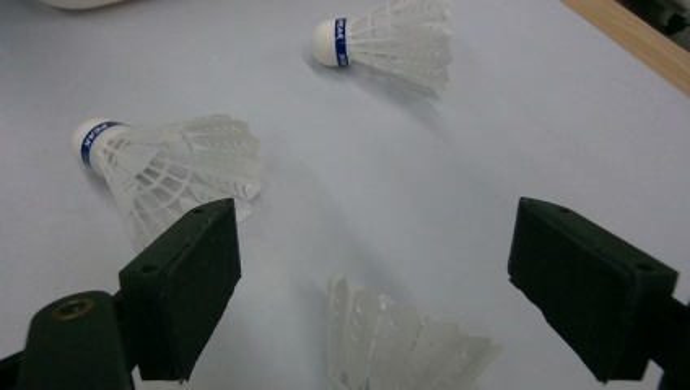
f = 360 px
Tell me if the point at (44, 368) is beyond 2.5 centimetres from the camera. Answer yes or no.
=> Yes.
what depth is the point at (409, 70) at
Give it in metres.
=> It's 0.194 metres away.
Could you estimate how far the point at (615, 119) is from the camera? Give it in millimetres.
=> That's 229 millimetres.
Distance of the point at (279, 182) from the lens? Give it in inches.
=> I'd estimate 7.0 inches.
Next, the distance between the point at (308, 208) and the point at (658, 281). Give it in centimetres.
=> roughly 13.3 centimetres
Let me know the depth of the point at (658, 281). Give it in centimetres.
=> The camera is 6.2 centimetres from the point at (658, 281).
